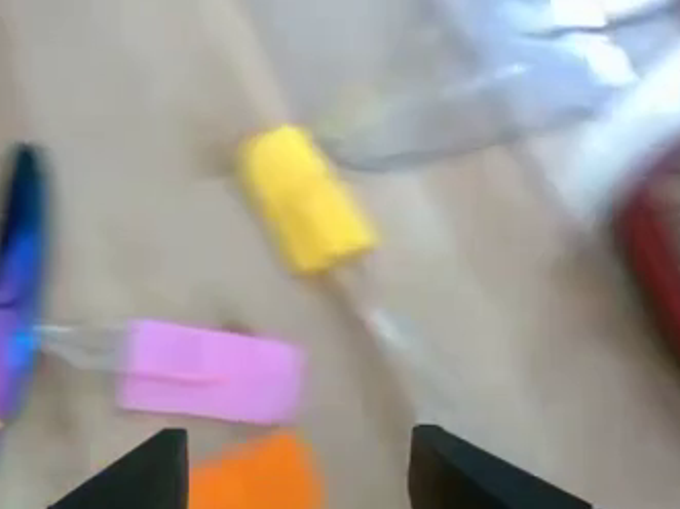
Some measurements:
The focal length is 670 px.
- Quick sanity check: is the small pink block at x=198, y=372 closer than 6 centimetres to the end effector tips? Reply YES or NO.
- NO
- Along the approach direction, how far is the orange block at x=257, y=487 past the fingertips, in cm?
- 10.3 centimetres
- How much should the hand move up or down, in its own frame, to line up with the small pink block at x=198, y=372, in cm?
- 3.4 centimetres down
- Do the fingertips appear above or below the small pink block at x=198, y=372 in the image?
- below
